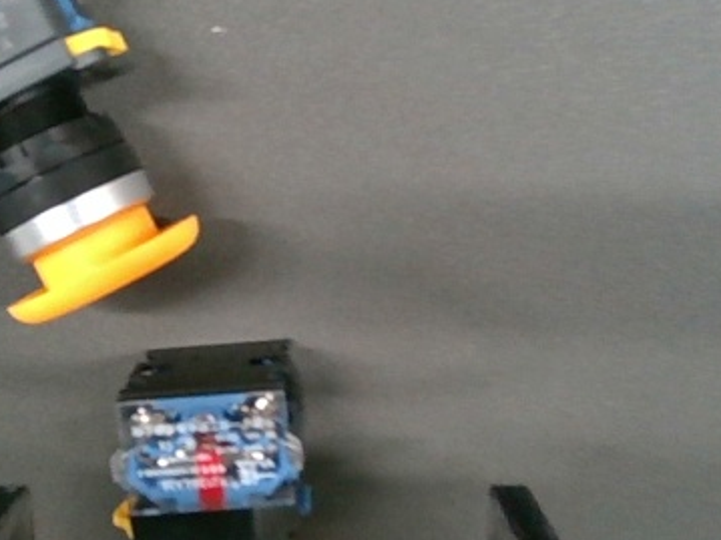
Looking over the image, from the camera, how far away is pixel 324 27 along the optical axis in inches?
6.19

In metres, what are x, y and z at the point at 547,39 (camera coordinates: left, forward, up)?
(-0.038, 0.161, 0.048)

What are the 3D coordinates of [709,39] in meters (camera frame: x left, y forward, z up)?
(-0.072, 0.164, 0.048)

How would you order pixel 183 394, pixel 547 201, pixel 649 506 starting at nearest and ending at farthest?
pixel 183 394 → pixel 547 201 → pixel 649 506

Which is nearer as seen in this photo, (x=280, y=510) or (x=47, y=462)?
(x=280, y=510)

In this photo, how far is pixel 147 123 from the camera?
160 mm

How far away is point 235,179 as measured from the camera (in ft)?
0.539

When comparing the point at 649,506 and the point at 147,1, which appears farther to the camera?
the point at 649,506

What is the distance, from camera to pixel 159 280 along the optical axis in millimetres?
169

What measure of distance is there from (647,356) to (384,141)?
7.7cm

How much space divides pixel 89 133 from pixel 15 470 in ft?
0.295

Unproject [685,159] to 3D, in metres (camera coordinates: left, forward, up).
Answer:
(-0.069, 0.170, 0.024)

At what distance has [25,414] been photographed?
0.573 feet

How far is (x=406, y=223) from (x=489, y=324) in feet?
0.097

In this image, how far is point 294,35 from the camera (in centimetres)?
15.7

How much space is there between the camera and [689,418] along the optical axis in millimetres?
186

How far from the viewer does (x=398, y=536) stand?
189 mm

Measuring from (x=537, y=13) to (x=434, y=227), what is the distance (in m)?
0.049

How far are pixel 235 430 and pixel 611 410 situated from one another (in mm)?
88

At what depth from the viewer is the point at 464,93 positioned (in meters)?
0.163

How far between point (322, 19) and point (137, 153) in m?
0.048

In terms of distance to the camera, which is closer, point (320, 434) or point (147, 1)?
point (147, 1)

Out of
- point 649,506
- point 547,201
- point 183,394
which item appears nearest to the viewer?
point 183,394
